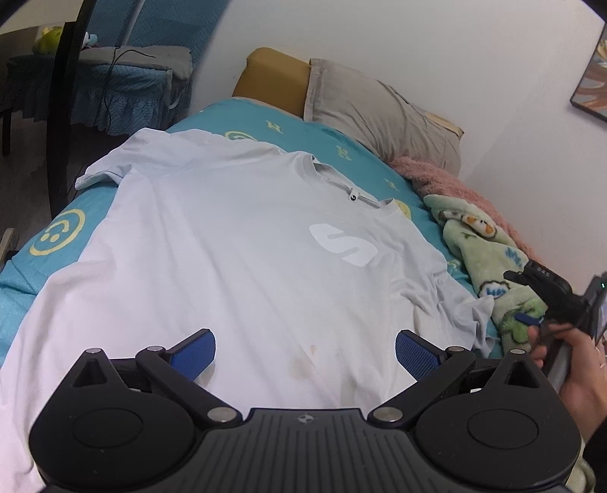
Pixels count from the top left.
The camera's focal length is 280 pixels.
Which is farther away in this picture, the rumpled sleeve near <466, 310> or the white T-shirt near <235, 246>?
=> The rumpled sleeve.
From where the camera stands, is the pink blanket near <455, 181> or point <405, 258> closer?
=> Point <405, 258>.
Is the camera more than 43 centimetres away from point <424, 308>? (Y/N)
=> N.
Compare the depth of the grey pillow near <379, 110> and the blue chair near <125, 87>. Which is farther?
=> The grey pillow.
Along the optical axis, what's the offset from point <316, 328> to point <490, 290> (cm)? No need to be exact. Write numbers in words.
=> Twenty-nine centimetres.
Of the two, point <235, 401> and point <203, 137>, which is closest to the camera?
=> Point <235, 401>.
